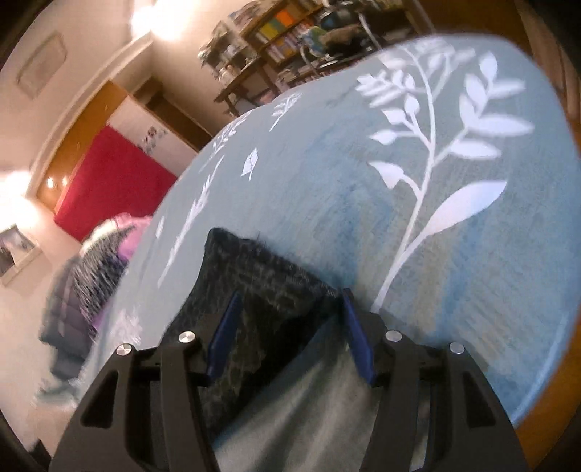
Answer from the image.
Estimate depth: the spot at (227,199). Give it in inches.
I'd say 12.5 in.
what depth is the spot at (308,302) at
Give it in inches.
It's 4.0 in away.
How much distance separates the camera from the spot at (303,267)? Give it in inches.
The camera is 5.2 in from the spot at (303,267).
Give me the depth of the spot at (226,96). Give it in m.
The spot at (226,96) sits about 2.520 m away.
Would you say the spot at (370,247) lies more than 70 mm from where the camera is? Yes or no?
yes
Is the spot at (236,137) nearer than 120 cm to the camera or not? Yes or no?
yes
